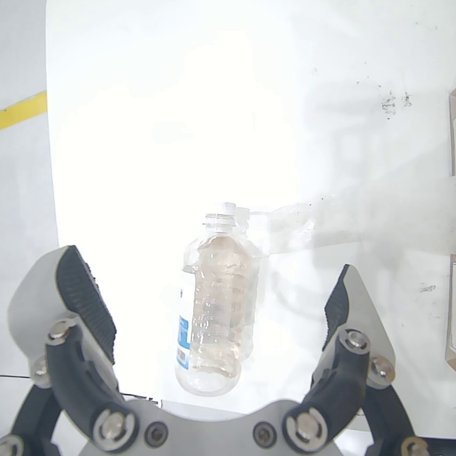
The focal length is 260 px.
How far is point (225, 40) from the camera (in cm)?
25.6
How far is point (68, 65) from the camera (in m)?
0.321
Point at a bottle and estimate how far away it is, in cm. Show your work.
Location: (216, 263)
Edge pixels: (204, 396), (221, 203)
Size in the image = √((221 - 204)² + (396 - 203)²) = 194 px
Physical size ≈ 19.5 cm
Distance = focal length × physical size / size in the image = 260 × 19.5 / 194 = 26.1 cm
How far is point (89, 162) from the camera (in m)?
0.323
